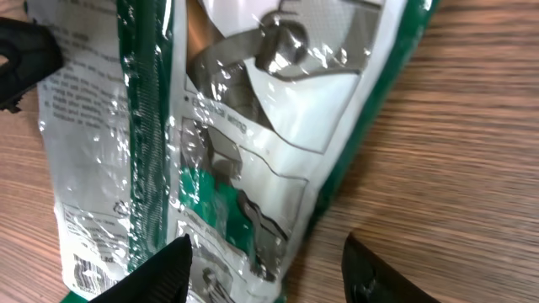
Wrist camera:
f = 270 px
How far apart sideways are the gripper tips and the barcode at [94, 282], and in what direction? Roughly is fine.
Roughly 10 centimetres to the left for the barcode at [94, 282].
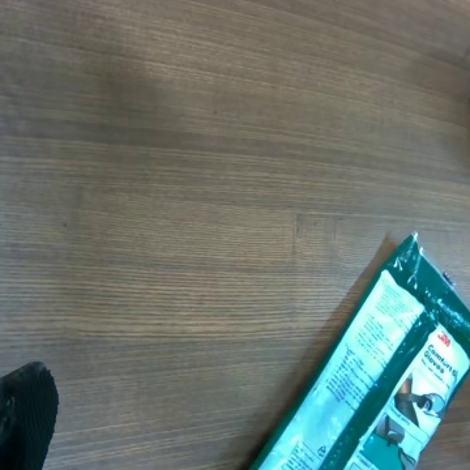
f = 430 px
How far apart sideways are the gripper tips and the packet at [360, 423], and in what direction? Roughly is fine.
Roughly 7 centimetres to the right for the packet at [360, 423].
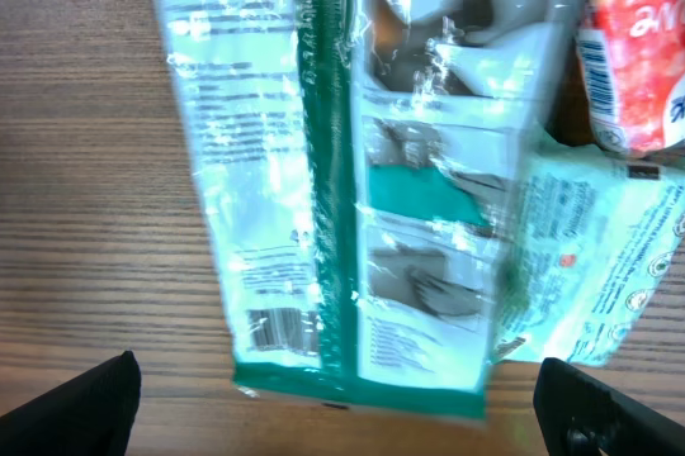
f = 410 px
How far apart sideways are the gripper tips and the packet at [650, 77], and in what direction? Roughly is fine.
Roughly 10 centimetres to the right for the packet at [650, 77].
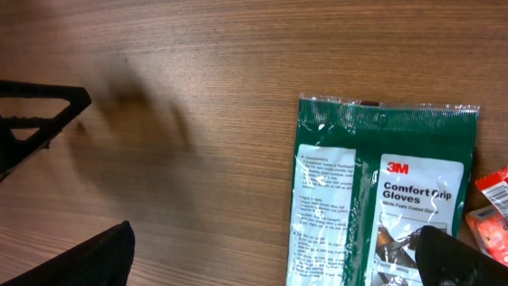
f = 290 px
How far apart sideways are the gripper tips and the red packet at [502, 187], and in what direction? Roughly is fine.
Roughly 16 centimetres to the right for the red packet at [502, 187].
